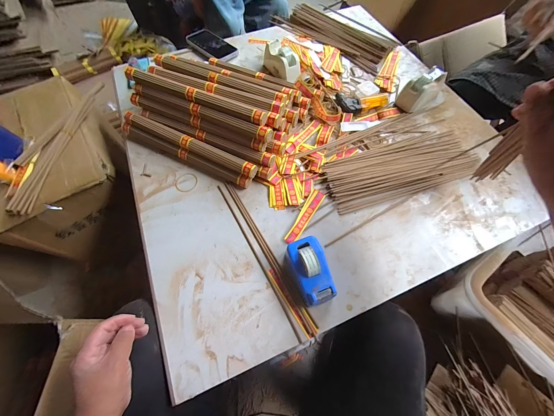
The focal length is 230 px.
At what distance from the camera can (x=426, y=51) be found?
2.281ft

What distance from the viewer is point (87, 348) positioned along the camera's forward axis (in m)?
0.271

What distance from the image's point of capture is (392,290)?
38.8 cm

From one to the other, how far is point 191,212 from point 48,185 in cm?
34.4

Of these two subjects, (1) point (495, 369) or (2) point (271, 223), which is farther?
(1) point (495, 369)

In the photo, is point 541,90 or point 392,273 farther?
point 392,273

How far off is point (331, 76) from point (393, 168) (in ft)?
0.980

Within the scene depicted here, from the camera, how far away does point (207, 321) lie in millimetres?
370

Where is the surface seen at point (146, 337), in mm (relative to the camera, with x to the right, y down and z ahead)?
(-199, 198, 357)

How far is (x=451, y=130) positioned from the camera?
0.529 m

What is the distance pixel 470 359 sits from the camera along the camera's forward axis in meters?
0.508

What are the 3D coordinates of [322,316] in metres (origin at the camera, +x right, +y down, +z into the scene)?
(0.073, 0.173, 0.370)

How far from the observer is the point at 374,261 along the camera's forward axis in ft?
1.332

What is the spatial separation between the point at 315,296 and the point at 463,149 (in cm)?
45.8

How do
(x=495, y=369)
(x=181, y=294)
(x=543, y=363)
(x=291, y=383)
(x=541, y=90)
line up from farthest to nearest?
1. (x=291, y=383)
2. (x=495, y=369)
3. (x=543, y=363)
4. (x=181, y=294)
5. (x=541, y=90)

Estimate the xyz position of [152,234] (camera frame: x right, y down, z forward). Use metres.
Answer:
(-0.226, 0.047, 0.421)

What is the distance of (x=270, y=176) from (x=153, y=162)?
0.852 feet

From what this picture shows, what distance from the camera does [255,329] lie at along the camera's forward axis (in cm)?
36.4

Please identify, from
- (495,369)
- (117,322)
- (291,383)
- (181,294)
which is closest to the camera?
(117,322)

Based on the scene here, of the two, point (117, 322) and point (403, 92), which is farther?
point (403, 92)

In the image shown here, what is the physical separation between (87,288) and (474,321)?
115.0cm

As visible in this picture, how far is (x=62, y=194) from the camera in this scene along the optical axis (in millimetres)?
513

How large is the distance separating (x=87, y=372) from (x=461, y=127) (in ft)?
2.582
